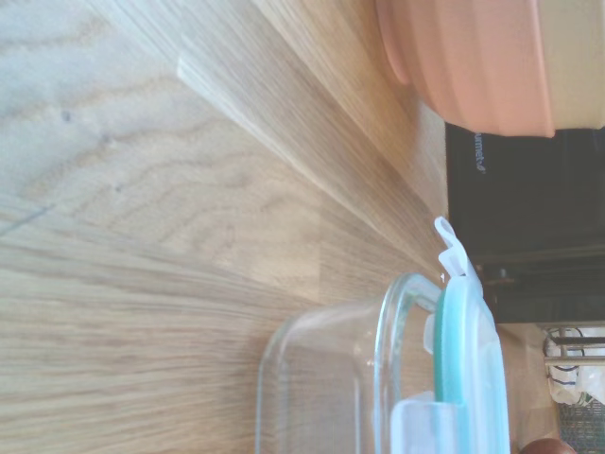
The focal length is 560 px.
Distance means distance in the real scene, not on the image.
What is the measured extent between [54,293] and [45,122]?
3.6cm

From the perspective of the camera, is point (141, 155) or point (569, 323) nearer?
point (141, 155)

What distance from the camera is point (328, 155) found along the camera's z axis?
26.4 centimetres

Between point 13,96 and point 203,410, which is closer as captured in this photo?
point 13,96

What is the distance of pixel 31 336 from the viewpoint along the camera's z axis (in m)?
0.11

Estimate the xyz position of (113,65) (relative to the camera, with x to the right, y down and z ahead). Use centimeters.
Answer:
(-4.9, -4.1, 14.1)

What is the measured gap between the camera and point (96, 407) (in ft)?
0.41

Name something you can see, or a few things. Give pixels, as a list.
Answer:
- glass wall (322, 378)

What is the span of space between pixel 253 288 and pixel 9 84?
0.10m

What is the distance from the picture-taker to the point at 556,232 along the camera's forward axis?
46.0 centimetres

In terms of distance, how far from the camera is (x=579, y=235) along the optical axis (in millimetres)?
452

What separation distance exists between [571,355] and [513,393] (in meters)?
0.24

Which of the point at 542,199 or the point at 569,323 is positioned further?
the point at 569,323

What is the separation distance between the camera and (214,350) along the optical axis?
0.17 m

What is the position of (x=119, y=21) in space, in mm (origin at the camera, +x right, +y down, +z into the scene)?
(-48, -53, 145)

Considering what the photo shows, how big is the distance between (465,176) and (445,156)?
0.03m

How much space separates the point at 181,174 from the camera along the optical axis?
16.1 centimetres

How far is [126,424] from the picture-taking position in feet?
0.44
